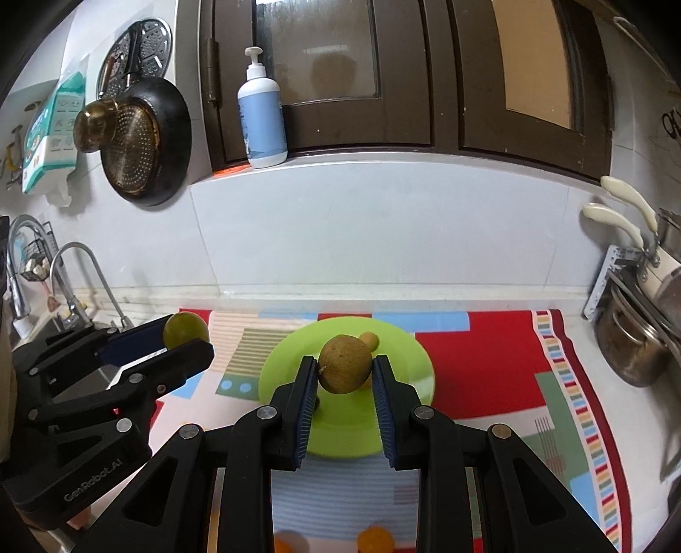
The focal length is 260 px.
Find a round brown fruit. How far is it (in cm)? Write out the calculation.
Location: (344, 369)
Edge pixels: (345, 335), (345, 393)
Apparent span = 393 - 335 = 58 px
True span ≈ 2.6 cm
Distance from the camera = focal length × true span / apparent span = 260 × 2.6 / 58 = 11.7 cm
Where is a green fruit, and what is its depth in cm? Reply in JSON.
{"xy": [183, 329], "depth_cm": 12.5}
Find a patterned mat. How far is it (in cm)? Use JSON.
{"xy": [489, 362], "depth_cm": 32.3}
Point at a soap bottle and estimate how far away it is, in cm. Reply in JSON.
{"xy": [261, 123], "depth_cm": 28.3}
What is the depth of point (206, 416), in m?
0.281
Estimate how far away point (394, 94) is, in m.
0.293
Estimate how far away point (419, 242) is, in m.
0.356
